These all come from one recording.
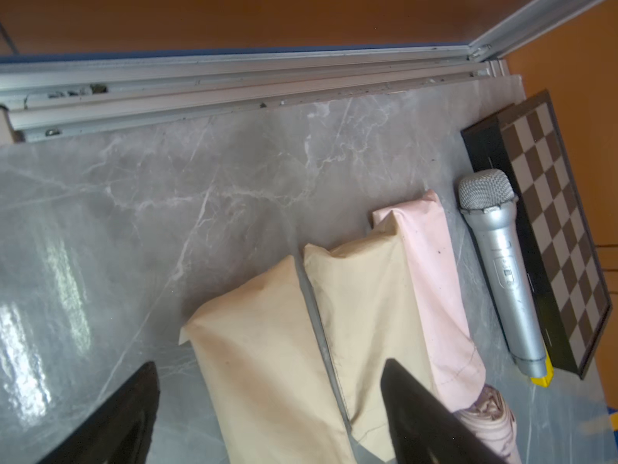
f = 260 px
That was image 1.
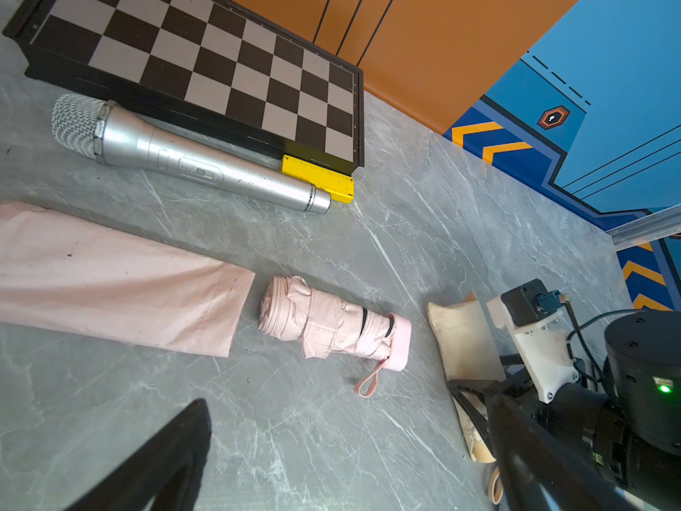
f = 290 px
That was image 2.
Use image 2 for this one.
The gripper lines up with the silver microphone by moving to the left.
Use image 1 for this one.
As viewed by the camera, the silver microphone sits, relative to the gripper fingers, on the right.
